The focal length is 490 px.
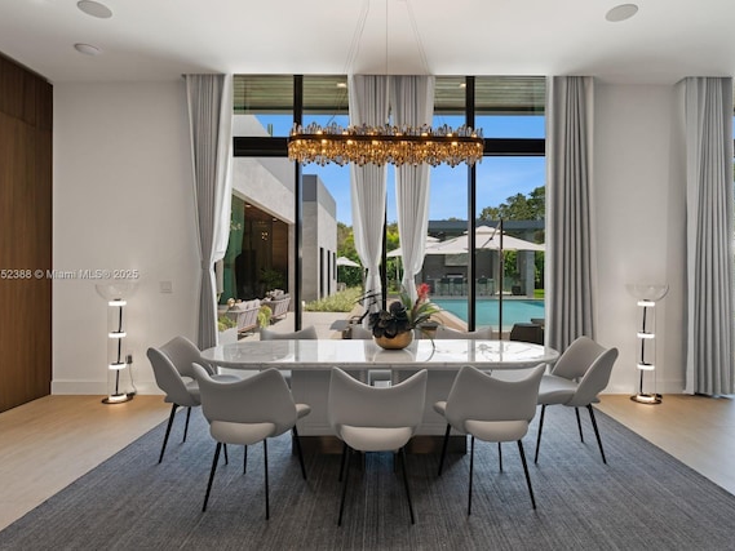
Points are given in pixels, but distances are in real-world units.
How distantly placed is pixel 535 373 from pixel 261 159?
4.01m

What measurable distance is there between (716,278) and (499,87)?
10.1ft

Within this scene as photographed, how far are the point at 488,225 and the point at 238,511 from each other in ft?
12.9

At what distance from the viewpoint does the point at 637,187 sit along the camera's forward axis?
5.22 meters

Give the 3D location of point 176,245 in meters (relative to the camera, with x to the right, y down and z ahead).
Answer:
(-2.06, -0.32, 5.36)

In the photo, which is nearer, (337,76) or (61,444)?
(61,444)

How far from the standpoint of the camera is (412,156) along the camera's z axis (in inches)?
141

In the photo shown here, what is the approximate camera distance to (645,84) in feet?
17.1

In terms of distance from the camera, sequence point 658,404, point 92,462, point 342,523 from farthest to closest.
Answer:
point 658,404 > point 92,462 > point 342,523

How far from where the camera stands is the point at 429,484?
119 inches

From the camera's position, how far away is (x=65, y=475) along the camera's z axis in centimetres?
325

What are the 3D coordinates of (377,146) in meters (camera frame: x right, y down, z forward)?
(0.08, -0.93, 3.51)

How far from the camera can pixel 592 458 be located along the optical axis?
3.40m

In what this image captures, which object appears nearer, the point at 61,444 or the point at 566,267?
the point at 61,444

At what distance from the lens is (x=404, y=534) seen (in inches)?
96.7

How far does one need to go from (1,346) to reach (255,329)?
7.65 feet

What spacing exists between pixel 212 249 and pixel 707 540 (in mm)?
4633

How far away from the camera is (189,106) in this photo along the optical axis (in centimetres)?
514

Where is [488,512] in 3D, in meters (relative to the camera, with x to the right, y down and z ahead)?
(0.67, 1.31, 2.66)

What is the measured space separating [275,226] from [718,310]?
15.8 ft

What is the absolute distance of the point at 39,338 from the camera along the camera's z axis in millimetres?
5195

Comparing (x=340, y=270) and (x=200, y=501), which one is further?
(x=340, y=270)

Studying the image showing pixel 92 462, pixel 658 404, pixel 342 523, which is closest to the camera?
pixel 342 523
